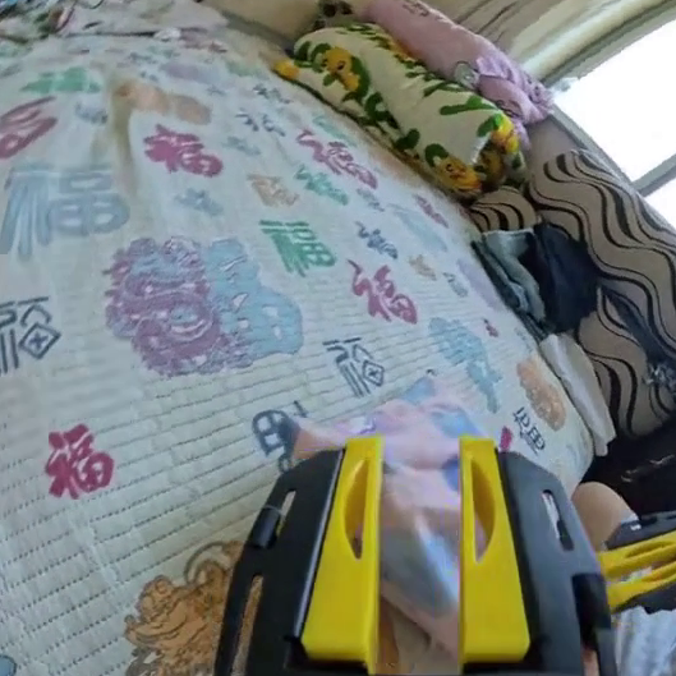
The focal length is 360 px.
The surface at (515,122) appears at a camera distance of 109.4 centimetres.
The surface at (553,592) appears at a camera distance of 5.0 centimetres.
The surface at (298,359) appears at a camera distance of 35.1 centimetres.
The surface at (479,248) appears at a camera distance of 97.0 centimetres.
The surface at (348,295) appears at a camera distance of 46.2 centimetres.
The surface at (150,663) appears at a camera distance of 13.8 centimetres.
